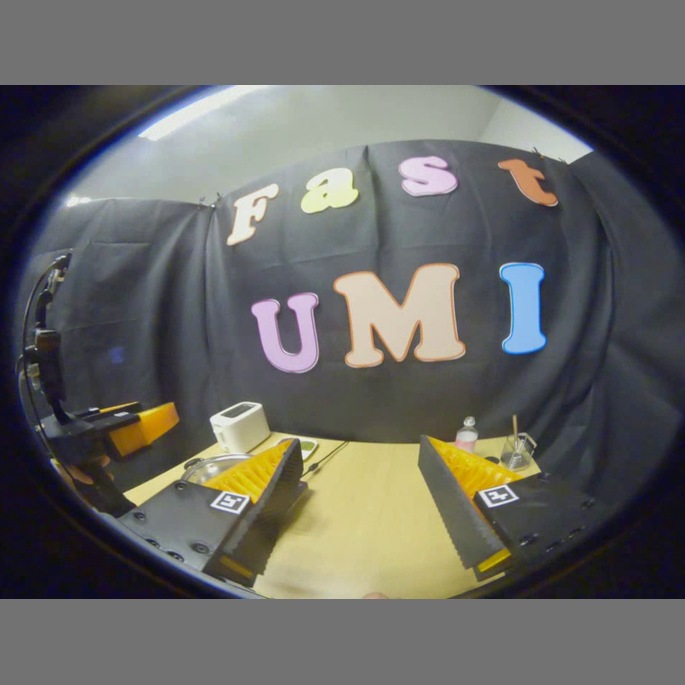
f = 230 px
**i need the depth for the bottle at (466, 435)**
48.9 cm

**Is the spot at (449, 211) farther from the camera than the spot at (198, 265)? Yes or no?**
no

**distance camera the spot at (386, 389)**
68.7 cm

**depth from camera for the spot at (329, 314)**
70.9 cm

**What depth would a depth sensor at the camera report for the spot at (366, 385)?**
70.7 cm

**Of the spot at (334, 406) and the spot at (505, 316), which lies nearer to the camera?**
the spot at (505, 316)

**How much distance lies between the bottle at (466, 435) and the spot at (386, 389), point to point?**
29.0 cm

